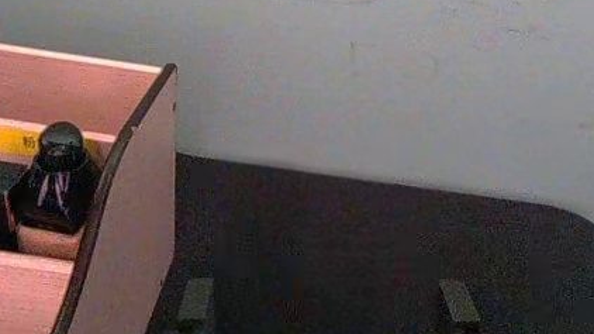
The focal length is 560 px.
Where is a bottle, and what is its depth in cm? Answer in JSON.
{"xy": [52, 198], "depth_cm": 21.8}
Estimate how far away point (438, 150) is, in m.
0.452
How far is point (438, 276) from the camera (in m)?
0.377
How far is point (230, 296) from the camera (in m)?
0.341
